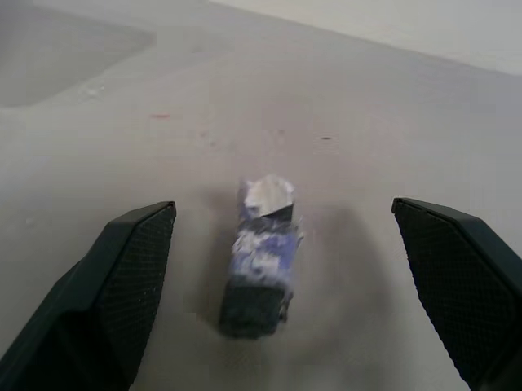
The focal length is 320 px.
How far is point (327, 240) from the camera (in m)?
0.11
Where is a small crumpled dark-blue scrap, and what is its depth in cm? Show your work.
Position in the image: (258, 257)
Endpoints: (251, 338), (277, 177)
Apparent size = √((277 − 251)² + (338 − 177)²) = 163 px
Real size ≈ 4.6 cm
Depth = focal length × real size ÷ apparent size = 320 × 4.6 ÷ 163 = 9.0 cm
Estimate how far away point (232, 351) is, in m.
0.08
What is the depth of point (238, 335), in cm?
8.6
